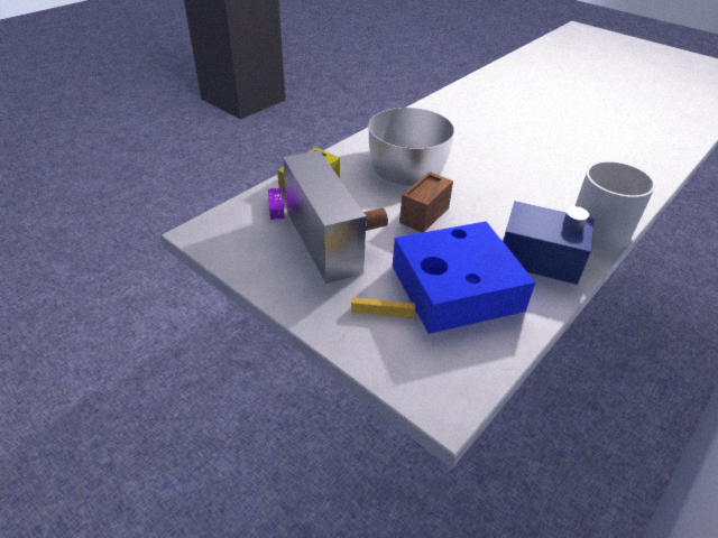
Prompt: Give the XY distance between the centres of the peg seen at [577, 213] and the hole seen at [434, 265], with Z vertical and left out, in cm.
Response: Roughly 23.8 centimetres.

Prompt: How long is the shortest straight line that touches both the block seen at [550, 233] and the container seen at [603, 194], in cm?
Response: Roughly 1.9 centimetres.

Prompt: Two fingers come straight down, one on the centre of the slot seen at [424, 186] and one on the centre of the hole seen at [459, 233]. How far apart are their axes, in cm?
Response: Roughly 13.3 centimetres.

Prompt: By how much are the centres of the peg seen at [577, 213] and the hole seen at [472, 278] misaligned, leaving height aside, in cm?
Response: Roughly 20.5 centimetres.

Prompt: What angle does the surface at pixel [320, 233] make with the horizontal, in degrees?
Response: Roughly 90°.

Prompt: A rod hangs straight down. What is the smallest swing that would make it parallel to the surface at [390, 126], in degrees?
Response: Roughly 6°.

